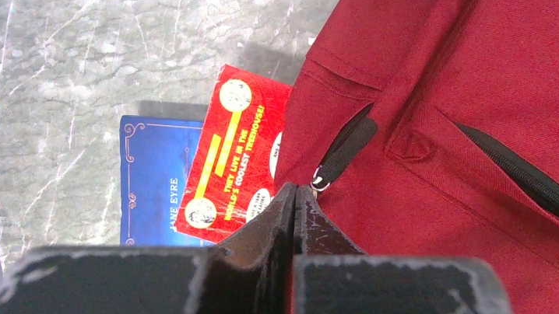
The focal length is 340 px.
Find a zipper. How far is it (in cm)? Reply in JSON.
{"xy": [356, 133], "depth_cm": 19.8}
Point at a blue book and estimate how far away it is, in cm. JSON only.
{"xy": [159, 141], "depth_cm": 27.2}
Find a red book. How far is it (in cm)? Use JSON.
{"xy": [230, 189], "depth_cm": 25.0}
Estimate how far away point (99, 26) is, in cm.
28.5
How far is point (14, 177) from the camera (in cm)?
31.7
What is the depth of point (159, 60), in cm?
28.6
